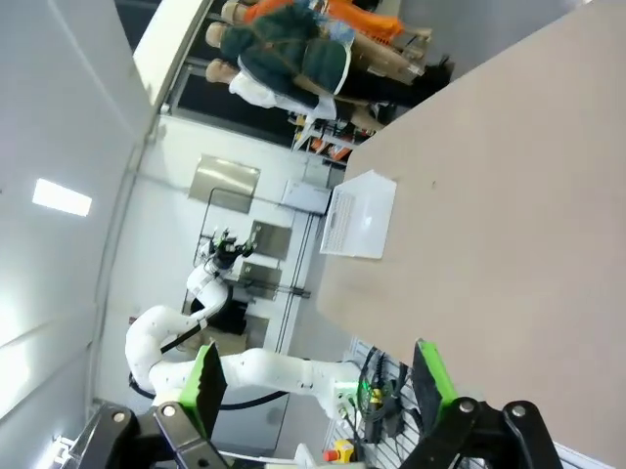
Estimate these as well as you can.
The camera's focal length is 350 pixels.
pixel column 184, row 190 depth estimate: 404.1cm.
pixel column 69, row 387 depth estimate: 307.1cm.
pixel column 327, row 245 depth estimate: 107.3cm.
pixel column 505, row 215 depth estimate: 47.5cm.
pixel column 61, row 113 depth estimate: 184.3cm.
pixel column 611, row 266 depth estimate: 28.8cm.
